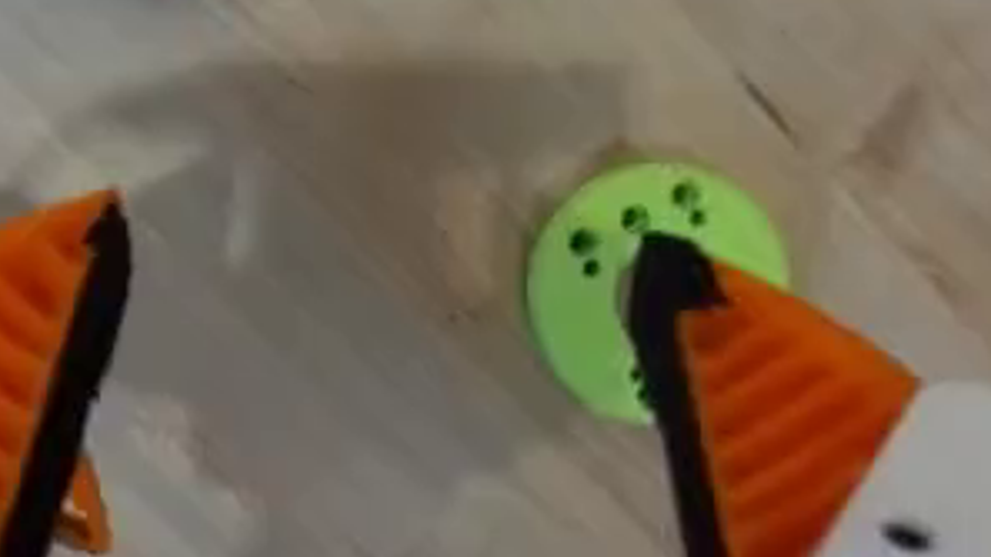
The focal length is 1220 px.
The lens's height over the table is 41 cm.
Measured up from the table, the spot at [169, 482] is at 0 cm.
